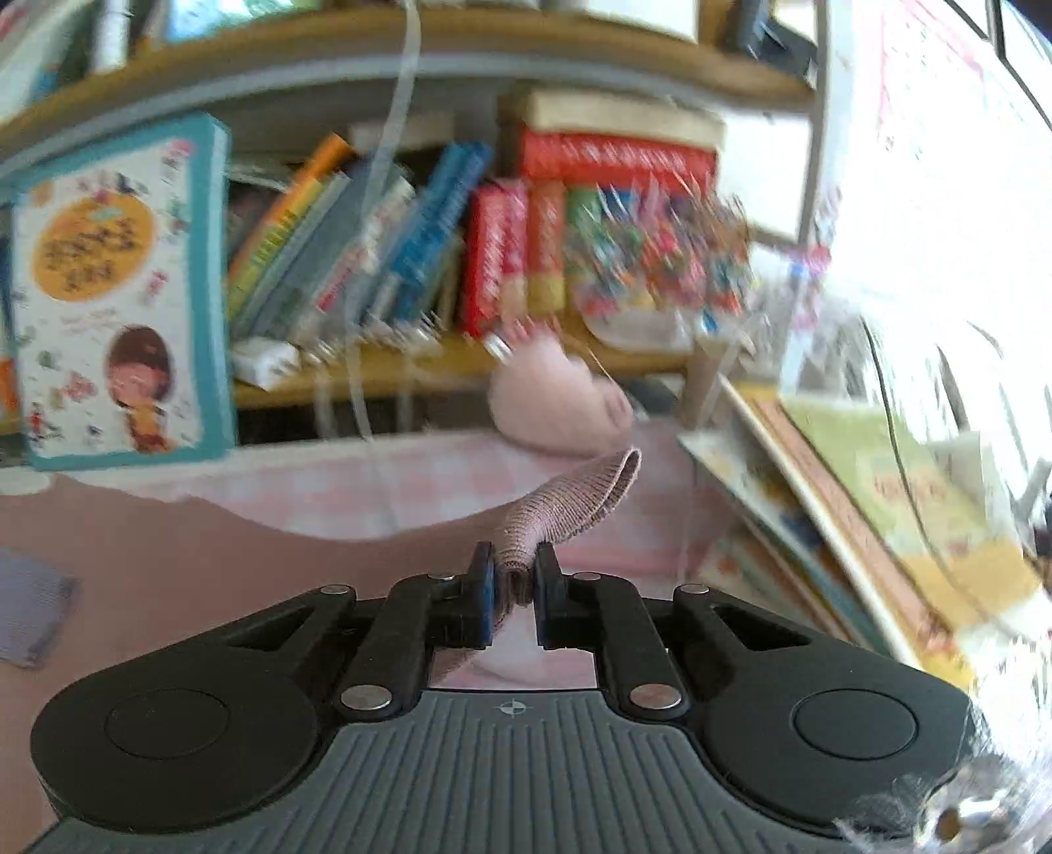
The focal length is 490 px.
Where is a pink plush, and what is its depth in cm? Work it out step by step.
Location: (546, 399)
Edge pixels: (530, 446), (589, 371)
Apparent span = √((589 − 530)² + (446 − 371)²) = 95 px
Real span ≈ 6.9 cm
Depth = focal length × real span ÷ apparent span = 490 × 6.9 ÷ 95 = 35.6 cm
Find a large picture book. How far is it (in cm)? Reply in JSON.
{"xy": [118, 226], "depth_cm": 27.5}
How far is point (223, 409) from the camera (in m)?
0.340
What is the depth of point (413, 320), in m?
0.424
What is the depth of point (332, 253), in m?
0.382
